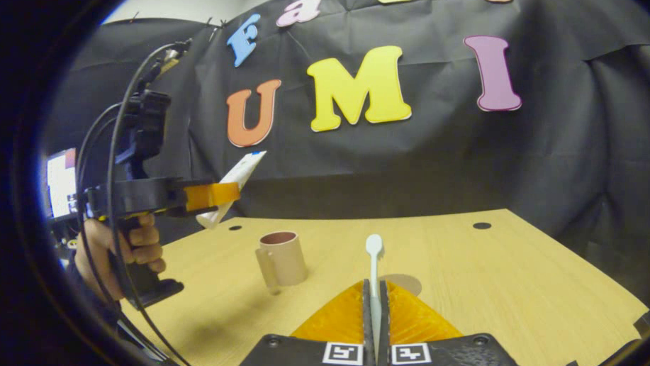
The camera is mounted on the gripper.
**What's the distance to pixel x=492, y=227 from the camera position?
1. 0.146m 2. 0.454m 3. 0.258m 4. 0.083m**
2. 0.454m

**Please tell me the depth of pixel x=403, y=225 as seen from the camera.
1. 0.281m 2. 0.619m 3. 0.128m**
2. 0.619m

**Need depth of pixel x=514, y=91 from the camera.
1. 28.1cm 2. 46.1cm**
2. 46.1cm

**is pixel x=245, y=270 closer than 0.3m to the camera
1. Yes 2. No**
2. No

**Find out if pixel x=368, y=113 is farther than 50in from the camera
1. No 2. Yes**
1. No

